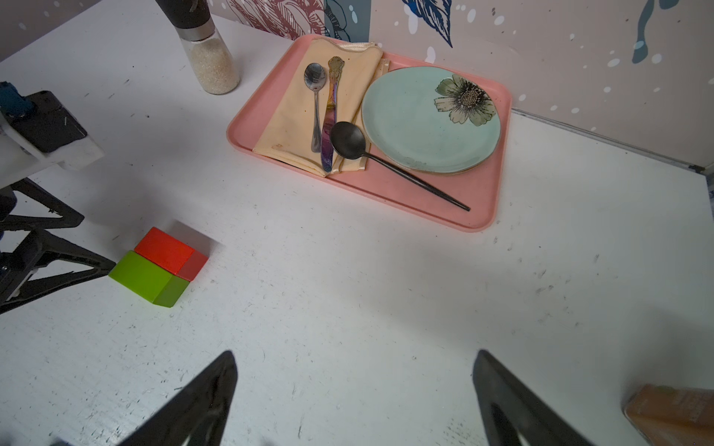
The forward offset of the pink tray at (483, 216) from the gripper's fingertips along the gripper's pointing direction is 22.6 cm.
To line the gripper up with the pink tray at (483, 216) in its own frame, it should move 16.0 cm right and 4.9 cm down.
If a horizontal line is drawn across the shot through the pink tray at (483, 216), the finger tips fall below it.
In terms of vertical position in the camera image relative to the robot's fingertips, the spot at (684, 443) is further down.
